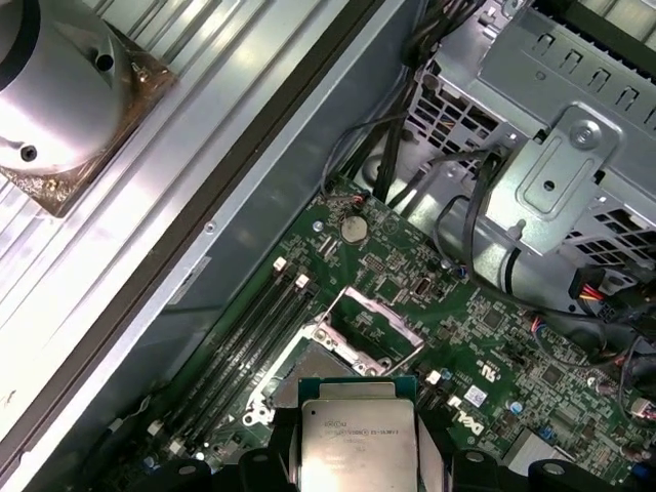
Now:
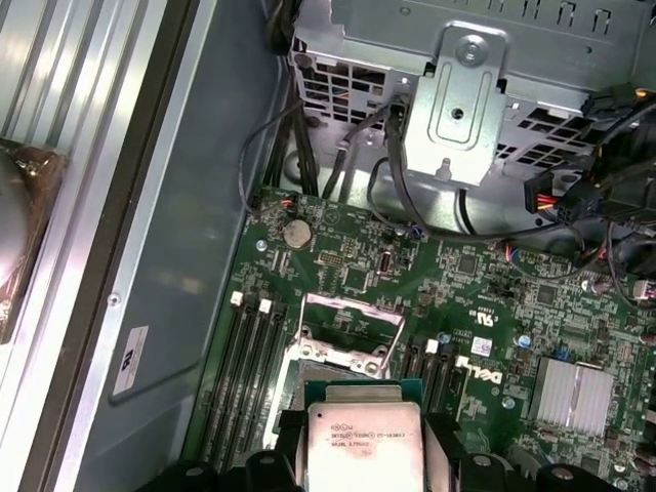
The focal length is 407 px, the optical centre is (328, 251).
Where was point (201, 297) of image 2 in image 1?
[249, 250]
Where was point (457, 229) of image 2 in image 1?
[496, 283]
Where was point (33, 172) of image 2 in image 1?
[143, 78]
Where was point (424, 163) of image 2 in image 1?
[502, 216]
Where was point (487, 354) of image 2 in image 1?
[477, 404]
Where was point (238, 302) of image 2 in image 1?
[279, 268]
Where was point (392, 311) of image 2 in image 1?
[413, 331]
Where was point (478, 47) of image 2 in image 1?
[592, 134]
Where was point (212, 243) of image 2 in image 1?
[283, 207]
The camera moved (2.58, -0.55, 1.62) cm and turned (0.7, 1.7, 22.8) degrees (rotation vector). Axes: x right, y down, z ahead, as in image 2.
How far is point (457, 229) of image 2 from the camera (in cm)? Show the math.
In image 1: (496, 283)
Lens distortion: small
Corrected for the turn = (496, 283) rotated by (-0.7, -1.7, -22.8) degrees = (483, 223)
Disparity in x = 483 - 457 = 26 px
Pixels from centre = 483 - 328 = 155 px
Depth = (focal length * move right - pixels from centre * move ahead) / disparity = (407 * 2.58 - 155 * 1.62) / 26 = (1050.06 - 251.1) / 26 = 798.96 / 26 = 30.7 cm
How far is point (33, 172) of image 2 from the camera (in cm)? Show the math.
In image 1: (143, 78)
Lens distortion: small
Corrected for the turn = (143, 78) rotated by (-0.7, -1.7, -22.8) degrees = (77, 169)
Disparity in x = 77 - 33 = 44 px
Pixels from centre = 77 - 328 = -251 px
Depth = (focal length * move right - pixels from centre * move ahead) / disparity = (407 * 2.58 - (-251) * 1.62) / 44 = (1050.06 - (-406.62)) / 44 = 1456.68 / 44 = 33.1 cm
